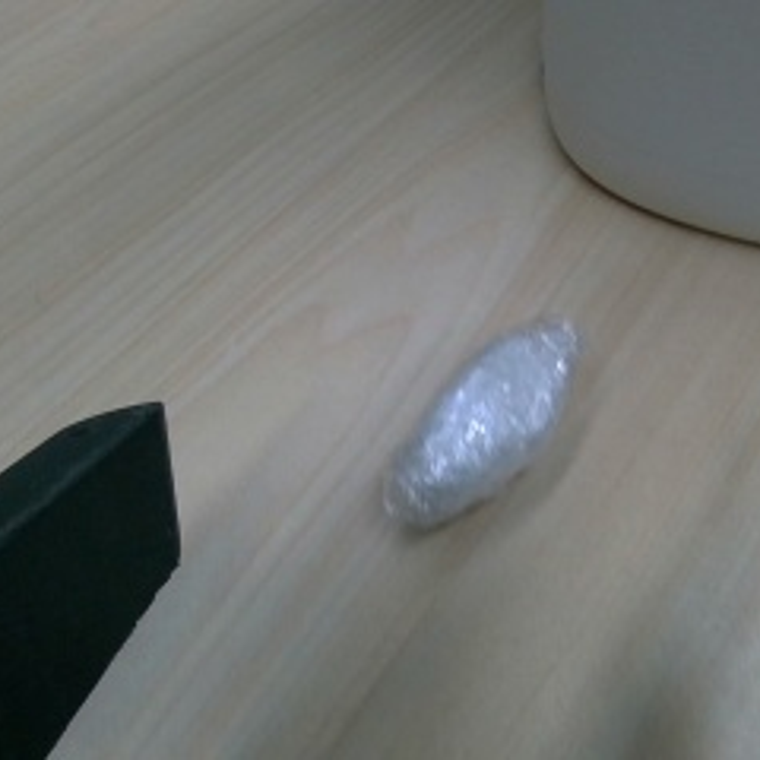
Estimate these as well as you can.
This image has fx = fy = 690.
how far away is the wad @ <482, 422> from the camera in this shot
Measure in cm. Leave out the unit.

14.3

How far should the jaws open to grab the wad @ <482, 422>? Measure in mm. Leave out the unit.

24

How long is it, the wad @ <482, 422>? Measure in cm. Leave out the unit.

5.7

